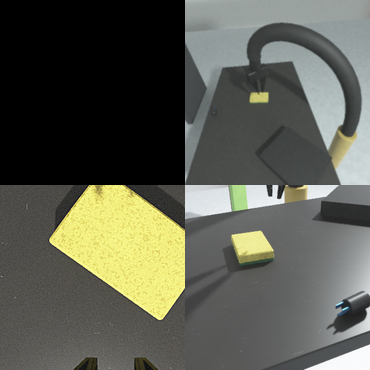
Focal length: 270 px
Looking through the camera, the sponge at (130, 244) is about 206 mm away.
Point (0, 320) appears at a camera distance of 237 mm.
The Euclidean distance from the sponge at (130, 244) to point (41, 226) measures 81 mm.
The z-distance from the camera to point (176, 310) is 231 mm.
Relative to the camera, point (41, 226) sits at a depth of 232 mm.
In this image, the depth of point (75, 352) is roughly 236 mm.
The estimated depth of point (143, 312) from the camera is 232 mm.
